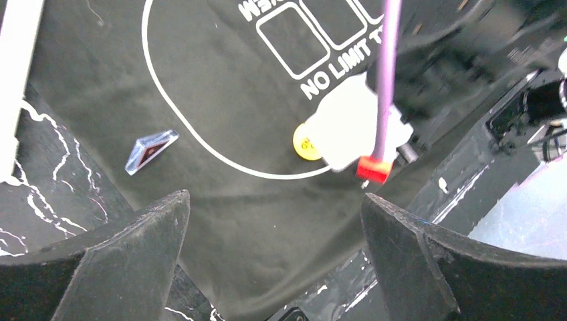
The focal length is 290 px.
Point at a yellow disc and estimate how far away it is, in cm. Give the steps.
Position in the image: (305, 150)
Endpoints: (295, 130), (312, 160)
Size in the image = √((312 − 295)² + (160 − 130)²) = 34 px
Actual size ≈ 4.6 cm
Depth = focal length × actual size / size in the image = 290 × 4.6 / 34 = 39.2 cm
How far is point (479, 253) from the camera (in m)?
0.072
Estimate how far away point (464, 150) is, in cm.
45.2
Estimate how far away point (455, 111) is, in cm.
45.2
